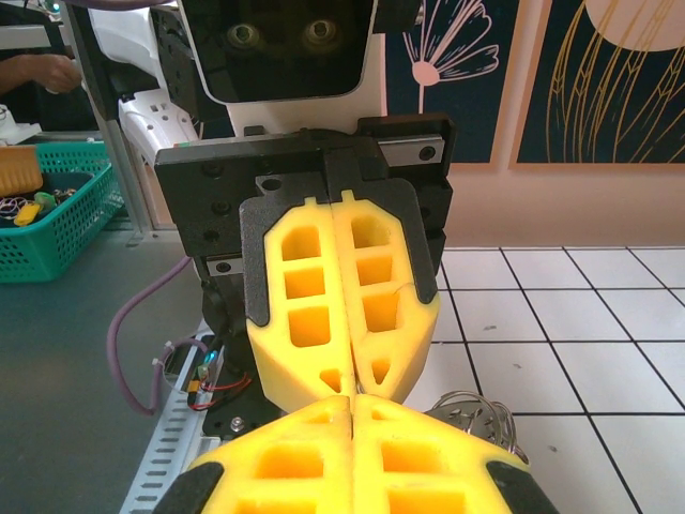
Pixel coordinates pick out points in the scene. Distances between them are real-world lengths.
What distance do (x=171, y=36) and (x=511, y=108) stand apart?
1.732ft

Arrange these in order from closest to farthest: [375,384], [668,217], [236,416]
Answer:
[375,384], [236,416], [668,217]

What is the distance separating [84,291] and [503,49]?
26.67 inches

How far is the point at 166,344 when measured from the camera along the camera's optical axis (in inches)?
19.15

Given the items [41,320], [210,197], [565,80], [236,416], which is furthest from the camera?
[565,80]

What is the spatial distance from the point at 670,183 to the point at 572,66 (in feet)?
0.892

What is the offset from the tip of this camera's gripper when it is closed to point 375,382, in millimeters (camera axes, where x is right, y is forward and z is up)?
(6, 8, 5)

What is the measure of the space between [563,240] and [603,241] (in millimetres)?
70

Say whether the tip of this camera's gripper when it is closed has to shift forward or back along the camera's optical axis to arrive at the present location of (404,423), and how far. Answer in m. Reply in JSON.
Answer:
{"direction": "back", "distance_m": 0.018}

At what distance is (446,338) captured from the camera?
1.664 ft

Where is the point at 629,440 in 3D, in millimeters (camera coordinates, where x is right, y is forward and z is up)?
(270, 393, -168)

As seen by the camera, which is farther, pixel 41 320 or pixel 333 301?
pixel 41 320

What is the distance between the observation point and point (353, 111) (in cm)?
15.0

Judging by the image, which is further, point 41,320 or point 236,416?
point 41,320

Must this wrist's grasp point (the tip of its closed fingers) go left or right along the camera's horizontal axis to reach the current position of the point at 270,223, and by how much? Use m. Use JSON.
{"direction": "left", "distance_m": 0.022}

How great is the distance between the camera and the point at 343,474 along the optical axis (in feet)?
0.199

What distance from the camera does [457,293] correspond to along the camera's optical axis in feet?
1.890

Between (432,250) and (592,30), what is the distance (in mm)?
585

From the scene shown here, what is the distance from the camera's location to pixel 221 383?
44.0 centimetres

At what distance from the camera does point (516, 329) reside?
51.7cm

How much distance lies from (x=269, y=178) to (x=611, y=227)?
30.01 inches

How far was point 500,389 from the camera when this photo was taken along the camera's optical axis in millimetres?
445

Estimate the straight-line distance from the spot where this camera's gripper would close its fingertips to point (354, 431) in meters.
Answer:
0.021

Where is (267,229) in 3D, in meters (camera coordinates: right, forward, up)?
(-0.021, 0.119, 0.009)

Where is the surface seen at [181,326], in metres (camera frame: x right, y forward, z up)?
(-0.203, 0.533, -0.082)

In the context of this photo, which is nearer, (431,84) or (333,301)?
(333,301)

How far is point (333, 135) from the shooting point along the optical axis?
0.150 meters
